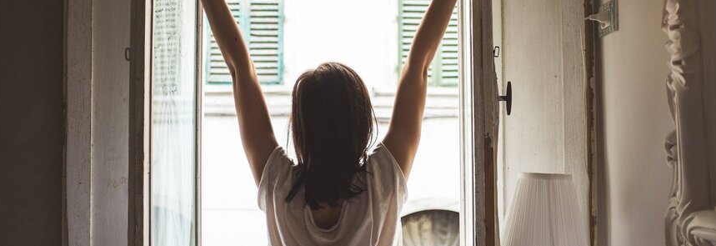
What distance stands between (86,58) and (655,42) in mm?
1961

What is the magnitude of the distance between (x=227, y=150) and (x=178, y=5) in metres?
3.12

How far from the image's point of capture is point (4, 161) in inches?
94.7

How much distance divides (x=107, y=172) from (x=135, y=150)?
1.04 m

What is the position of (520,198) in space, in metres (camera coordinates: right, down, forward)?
(0.44, 0.20, 1.73)

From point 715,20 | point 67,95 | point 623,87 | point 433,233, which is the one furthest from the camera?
point 433,233

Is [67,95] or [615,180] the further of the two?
[67,95]

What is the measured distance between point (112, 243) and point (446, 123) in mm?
2923

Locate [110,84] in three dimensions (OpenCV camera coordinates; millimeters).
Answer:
(-957, -148, 2479)

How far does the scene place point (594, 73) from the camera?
6.75 ft

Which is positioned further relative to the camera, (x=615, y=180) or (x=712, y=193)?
(x=615, y=180)

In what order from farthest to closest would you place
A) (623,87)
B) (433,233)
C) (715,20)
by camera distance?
(433,233), (623,87), (715,20)

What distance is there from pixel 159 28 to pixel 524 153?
4.34 ft

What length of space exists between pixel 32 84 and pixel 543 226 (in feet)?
6.26

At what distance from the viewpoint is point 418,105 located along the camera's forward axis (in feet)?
4.86

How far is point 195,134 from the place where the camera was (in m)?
2.16

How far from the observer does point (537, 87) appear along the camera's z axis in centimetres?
225

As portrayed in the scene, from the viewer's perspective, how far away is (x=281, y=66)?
492cm

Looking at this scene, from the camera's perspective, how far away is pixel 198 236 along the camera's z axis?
2.16 meters

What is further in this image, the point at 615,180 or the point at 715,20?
the point at 615,180

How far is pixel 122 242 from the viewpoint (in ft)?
8.15

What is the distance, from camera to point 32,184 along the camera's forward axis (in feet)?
7.91

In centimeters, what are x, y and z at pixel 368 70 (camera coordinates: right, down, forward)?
(8, -40, 489)
